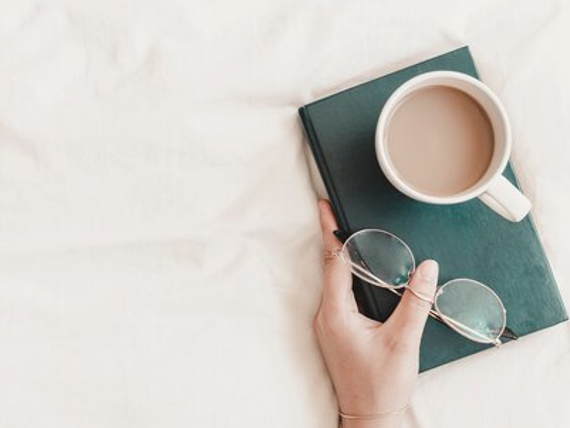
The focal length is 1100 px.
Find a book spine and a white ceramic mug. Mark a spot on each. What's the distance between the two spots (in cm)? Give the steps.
Book spine: pixel (339, 212), depth ≈ 74.2 cm
White ceramic mug: pixel (502, 147), depth ≈ 70.4 cm
Gap in the image plane ≈ 10.8 cm
Depth gap = 74.2 − 70.4 = 3.8 cm
Straight-line distance = √(gap in the image plane² + depth gap²) = √(10.8² + 3.8²) = 11.4 cm
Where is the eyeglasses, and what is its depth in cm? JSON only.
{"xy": [448, 299], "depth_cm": 73.4}
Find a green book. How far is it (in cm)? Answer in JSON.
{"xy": [427, 223], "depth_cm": 74.2}
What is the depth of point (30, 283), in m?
0.727
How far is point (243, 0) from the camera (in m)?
0.748
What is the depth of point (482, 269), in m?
0.743
